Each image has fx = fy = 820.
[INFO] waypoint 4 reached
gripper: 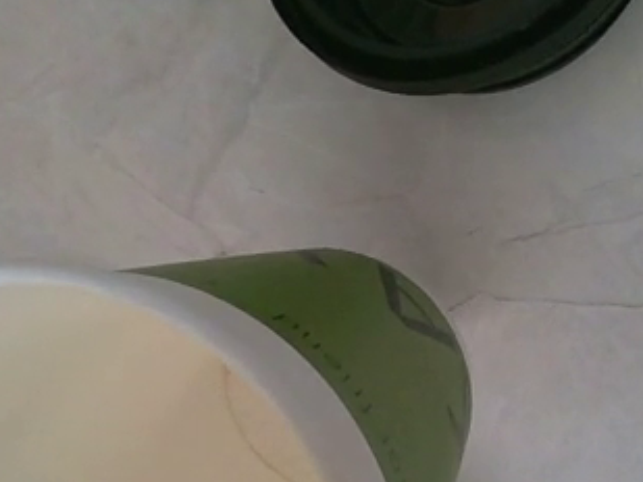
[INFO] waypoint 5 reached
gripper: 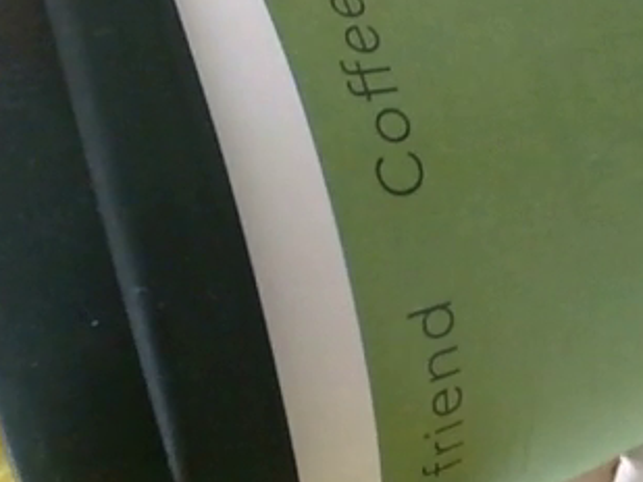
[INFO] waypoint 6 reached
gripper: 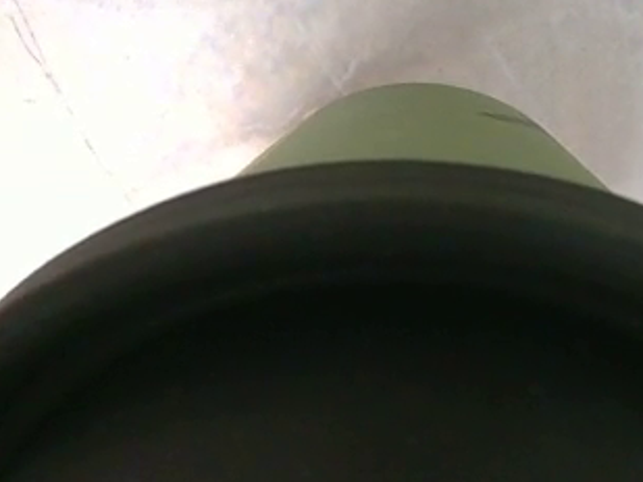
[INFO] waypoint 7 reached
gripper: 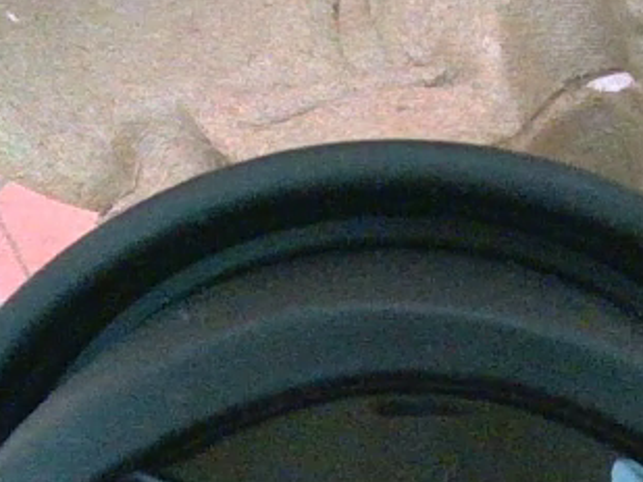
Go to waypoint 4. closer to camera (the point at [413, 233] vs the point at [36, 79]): The point at [413, 233].
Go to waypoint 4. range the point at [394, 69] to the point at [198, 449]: 90 mm.
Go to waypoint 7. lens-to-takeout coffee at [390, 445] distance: 61 mm.
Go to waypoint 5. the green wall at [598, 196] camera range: 72 mm.
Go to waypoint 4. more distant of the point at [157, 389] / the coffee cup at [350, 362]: The point at [157, 389].
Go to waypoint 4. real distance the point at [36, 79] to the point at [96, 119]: 27 mm.
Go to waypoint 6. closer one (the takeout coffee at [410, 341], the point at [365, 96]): The takeout coffee at [410, 341].
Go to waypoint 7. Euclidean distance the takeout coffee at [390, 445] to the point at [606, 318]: 19 mm.
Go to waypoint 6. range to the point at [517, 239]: 58 mm.
